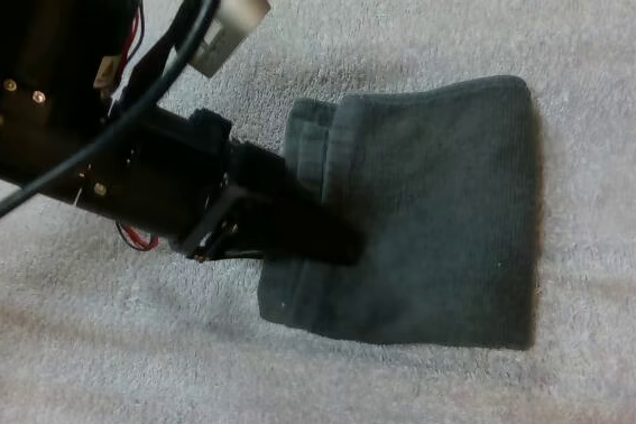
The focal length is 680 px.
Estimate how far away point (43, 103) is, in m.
0.260
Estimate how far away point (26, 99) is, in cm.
25.8
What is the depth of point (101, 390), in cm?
42.4
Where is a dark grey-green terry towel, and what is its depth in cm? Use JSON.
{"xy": [430, 171], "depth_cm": 37.2}
